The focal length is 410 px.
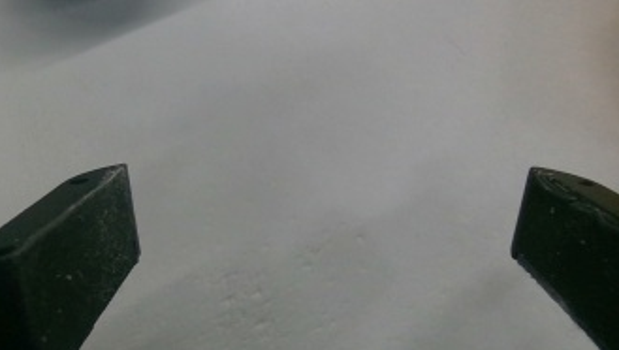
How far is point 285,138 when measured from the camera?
0.150 meters

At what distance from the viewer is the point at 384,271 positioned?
12.8 centimetres

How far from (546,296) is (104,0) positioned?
0.208m

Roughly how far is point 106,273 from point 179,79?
0.326ft

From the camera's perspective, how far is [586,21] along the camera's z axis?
18.4 cm

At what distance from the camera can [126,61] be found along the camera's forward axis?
0.165m

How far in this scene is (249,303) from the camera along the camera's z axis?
0.122 metres

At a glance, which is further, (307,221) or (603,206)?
(307,221)

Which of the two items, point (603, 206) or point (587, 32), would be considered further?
point (587, 32)

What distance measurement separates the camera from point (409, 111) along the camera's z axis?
15.8cm

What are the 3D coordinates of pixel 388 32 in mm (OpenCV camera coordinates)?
(33, -60, 177)

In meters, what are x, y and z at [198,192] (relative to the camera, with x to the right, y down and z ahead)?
(-0.038, 0.006, 0.139)

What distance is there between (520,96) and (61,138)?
175 millimetres

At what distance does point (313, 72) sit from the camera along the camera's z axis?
16.5 centimetres

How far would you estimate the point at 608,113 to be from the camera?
16.0 centimetres

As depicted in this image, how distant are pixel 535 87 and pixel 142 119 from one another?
0.154 meters

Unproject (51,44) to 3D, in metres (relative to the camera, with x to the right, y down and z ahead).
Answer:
(-0.107, -0.054, 0.169)

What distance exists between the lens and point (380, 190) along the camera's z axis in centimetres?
14.1

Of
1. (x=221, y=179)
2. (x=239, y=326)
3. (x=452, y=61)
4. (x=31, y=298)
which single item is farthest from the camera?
(x=452, y=61)

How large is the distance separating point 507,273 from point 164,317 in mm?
107

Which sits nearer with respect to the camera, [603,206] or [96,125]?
[603,206]

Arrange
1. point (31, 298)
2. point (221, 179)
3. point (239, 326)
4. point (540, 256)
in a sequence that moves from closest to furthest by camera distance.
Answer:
1. point (31, 298)
2. point (540, 256)
3. point (239, 326)
4. point (221, 179)

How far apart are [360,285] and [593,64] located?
13.7 centimetres
